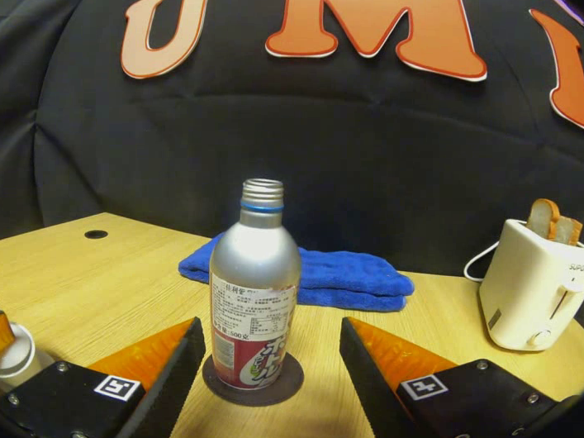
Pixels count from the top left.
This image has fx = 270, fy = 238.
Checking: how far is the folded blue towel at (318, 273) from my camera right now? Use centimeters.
33.0 cm

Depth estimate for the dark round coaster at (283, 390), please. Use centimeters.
16.9 cm

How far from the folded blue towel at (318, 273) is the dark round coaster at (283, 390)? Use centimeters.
18.1 cm

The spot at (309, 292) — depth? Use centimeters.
31.5 cm

